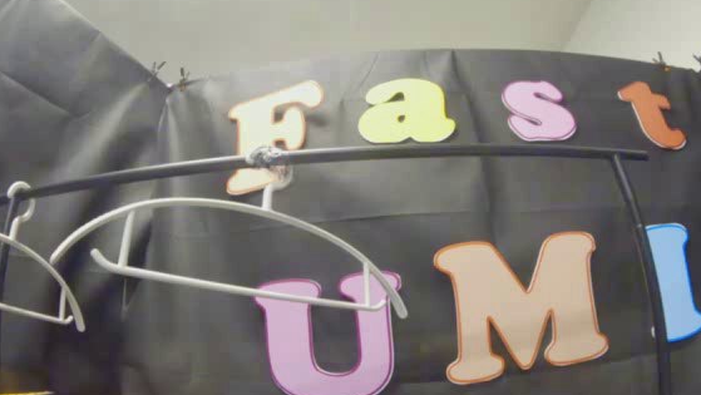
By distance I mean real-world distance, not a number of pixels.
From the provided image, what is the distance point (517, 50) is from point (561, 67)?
0.491 feet

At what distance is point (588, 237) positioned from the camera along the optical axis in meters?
0.739

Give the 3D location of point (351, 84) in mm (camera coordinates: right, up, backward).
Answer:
(0, 365, -1097)

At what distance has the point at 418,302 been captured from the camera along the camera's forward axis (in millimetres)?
717

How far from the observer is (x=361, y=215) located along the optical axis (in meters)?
0.840

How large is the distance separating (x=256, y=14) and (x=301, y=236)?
1.543m

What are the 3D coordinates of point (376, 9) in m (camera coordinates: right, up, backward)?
(0.115, 1.096, -1.833)

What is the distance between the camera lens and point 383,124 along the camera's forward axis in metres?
0.990

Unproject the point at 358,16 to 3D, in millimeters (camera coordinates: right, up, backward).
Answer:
(24, 1063, -1873)

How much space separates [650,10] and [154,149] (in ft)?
7.065

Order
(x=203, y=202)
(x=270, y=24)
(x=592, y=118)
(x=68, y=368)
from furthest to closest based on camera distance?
1. (x=270, y=24)
2. (x=592, y=118)
3. (x=68, y=368)
4. (x=203, y=202)

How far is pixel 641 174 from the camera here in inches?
32.51

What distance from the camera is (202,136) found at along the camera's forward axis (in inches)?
41.03

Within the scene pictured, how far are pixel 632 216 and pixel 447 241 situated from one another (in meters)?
0.402

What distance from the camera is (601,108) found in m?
0.965

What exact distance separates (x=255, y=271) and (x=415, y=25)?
1.754m

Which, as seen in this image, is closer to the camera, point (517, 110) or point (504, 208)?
point (504, 208)

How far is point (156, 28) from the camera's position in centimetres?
176.1

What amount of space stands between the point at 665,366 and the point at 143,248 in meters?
0.957

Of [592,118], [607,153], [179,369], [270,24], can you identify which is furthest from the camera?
[270,24]

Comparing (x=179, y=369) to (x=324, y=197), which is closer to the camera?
(x=179, y=369)

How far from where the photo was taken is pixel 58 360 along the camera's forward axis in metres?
0.543

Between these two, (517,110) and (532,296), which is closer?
(532,296)
